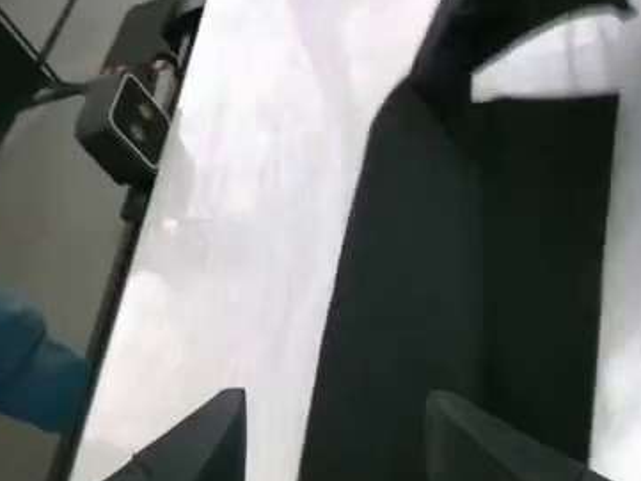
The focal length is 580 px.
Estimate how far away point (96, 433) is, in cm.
27.0
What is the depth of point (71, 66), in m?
2.159
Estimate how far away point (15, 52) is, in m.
2.085
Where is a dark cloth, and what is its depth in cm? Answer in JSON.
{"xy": [464, 316], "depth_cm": 22.8}
